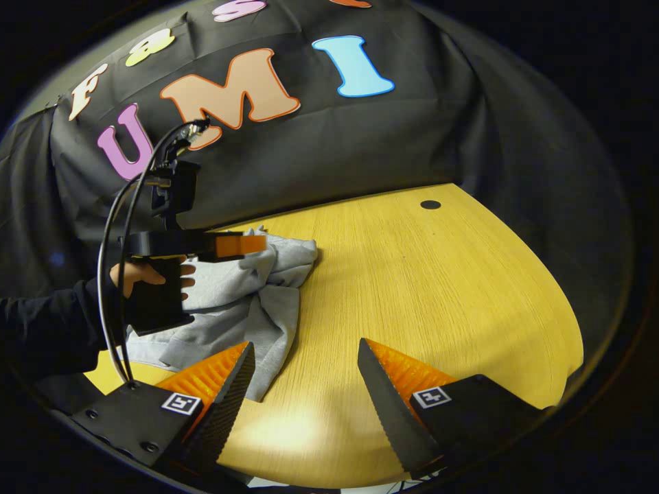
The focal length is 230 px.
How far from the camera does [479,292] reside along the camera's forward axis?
26.7cm

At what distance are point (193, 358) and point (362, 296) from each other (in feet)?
0.959

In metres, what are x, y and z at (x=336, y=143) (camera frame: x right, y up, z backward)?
(0.029, 0.333, -0.561)

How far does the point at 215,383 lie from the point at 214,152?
698 millimetres

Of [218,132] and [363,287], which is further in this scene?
[218,132]

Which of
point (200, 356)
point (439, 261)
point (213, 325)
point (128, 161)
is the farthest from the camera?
point (128, 161)

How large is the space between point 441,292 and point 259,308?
0.283m

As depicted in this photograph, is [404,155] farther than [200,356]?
Yes

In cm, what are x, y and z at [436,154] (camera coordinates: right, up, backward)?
(33.4, 31.9, -56.1)

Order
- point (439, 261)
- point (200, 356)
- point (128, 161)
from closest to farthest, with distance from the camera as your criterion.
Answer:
point (200, 356)
point (439, 261)
point (128, 161)

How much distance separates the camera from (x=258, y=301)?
1.109ft

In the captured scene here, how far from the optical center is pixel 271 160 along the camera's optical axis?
1.944ft

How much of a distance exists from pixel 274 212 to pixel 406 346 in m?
0.615

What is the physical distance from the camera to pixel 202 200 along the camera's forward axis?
65.4 cm

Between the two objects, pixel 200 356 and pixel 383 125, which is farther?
pixel 383 125

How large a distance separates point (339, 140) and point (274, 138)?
187 mm

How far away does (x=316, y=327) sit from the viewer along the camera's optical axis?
0.979ft

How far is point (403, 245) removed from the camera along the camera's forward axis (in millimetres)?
416

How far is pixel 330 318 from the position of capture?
12.13 inches

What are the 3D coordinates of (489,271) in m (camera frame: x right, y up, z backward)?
(0.268, -0.042, -0.292)

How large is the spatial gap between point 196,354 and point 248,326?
10.7 cm

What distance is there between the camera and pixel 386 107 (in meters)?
0.490

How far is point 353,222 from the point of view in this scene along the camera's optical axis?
0.546 m
